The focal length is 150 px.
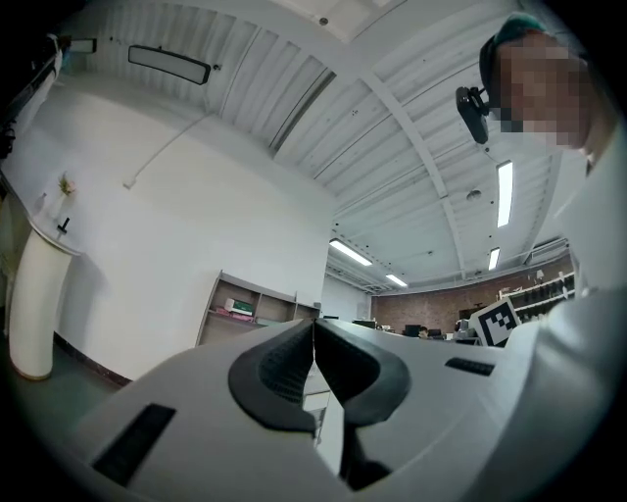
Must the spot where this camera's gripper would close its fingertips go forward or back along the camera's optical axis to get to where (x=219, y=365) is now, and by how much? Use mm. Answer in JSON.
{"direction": "back", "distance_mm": 60}

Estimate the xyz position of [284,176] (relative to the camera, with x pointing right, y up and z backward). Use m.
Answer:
(-0.340, 0.853, -1.629)

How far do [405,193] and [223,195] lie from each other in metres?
2.287

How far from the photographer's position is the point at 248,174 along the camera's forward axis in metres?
1.335

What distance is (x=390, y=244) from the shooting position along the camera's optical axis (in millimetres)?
3086

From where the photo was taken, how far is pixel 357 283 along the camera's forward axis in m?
4.971

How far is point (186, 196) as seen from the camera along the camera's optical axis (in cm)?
92.1

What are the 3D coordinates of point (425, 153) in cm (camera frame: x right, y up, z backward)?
(116.6, 99.6, -115.8)

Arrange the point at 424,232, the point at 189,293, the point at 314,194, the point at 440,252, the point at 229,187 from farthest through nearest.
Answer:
1. the point at 440,252
2. the point at 424,232
3. the point at 314,194
4. the point at 229,187
5. the point at 189,293

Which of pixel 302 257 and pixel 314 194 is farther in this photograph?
pixel 314 194

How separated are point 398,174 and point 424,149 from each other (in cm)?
54.8

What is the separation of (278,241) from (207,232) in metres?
0.614

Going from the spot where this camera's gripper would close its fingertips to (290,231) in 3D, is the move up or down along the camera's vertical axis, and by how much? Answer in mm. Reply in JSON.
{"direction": "up", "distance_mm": 227}

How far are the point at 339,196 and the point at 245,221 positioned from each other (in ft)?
5.068

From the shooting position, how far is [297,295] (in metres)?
1.320

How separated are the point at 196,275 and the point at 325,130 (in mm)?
1859

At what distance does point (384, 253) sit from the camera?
345.2 centimetres

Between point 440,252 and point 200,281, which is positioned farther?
point 440,252

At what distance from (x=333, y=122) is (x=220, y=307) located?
6.568 ft

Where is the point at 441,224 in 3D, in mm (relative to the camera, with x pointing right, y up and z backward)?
(2339, 459, -2193)

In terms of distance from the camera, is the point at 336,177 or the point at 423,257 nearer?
the point at 336,177

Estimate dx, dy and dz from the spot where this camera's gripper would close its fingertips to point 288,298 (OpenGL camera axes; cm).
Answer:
(-21.7, -36.3, -108.9)

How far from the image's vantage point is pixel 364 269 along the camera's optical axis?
4.387 meters

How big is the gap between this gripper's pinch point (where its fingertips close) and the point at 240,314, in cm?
93.7

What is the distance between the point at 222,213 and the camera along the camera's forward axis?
3.576ft

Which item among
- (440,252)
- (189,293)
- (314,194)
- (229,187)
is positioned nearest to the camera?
(189,293)

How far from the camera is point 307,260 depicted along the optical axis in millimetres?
1503
